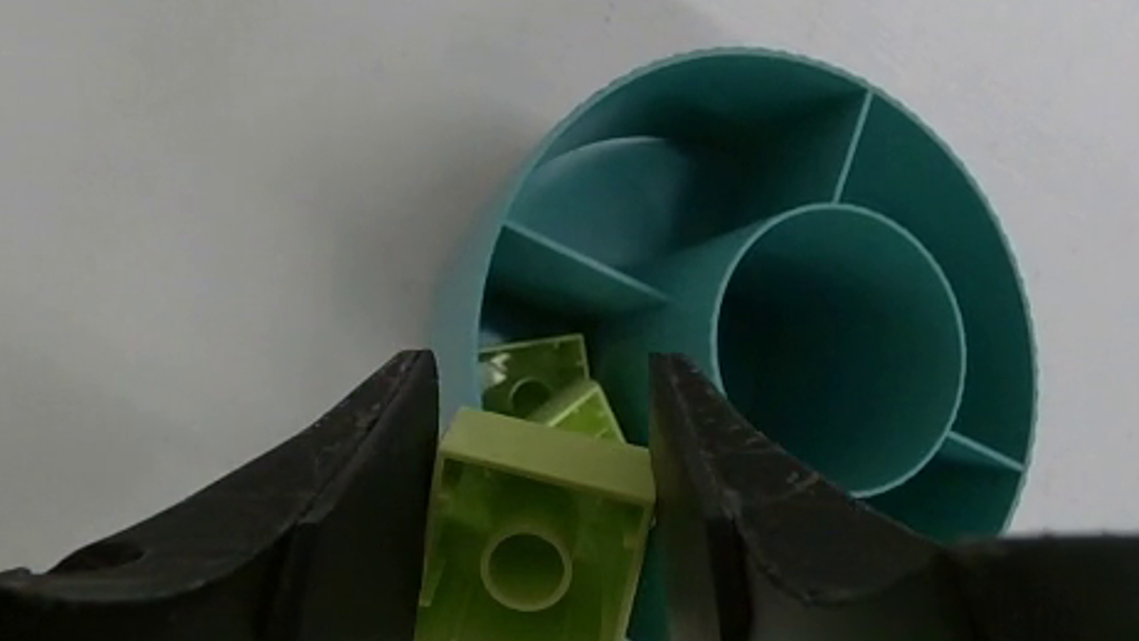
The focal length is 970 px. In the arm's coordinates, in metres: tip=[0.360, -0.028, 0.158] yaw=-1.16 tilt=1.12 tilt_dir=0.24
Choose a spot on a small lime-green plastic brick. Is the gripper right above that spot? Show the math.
Small lime-green plastic brick: at (533, 558)
Where the gripper would land: (393, 417)
Offset right in the image ~ -0.003 m
Offset up in the image ~ -0.027 m
Image right, in the arm's axes = (cos(yaw), sin(yaw)) = (cos(-1.16), sin(-1.16)) = (0.399, -0.917)
Image up, in the arm's axes = (-sin(yaw), cos(yaw)) = (0.917, 0.399)
Move = offset right * image right + offset up * image up = -0.003 * (0.399, -0.917) + (-0.027) * (0.917, 0.399) = (-0.026, -0.008) m
Target = tip + move = (0.360, -0.028) + (-0.026, -0.008) = (0.334, -0.036) m
Length of the move = sqrt((-0.026)**2 + (-0.008)**2) = 0.027 m
Lined up (within 0.02 m)? 0.027 >= 0.02, so no
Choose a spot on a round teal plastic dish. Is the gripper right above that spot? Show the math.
Round teal plastic dish: at (940, 191)
Where the gripper would land: (393, 417)
Offset right in the image ~ 0.130 m
Offset up in the image ~ 0.058 m
Image right, in the arm's axes = (cos(yaw), sin(yaw)) = (cos(-1.16), sin(-1.16)) = (0.399, -0.917)
Image up, in the arm's axes = (-sin(yaw), cos(yaw)) = (0.917, 0.399)
Move = offset right * image right + offset up * image up = 0.130 * (0.399, -0.917) + 0.058 * (0.917, 0.399) = (0.105, -0.096) m
Target = tip + move = (0.360, -0.028) + (0.105, -0.096) = (0.465, -0.124) m
Length of the move = sqrt(0.105**2 + (-0.096)**2) = 0.142 m
Lined up (within 0.02 m)? 0.142 >= 0.02, so no
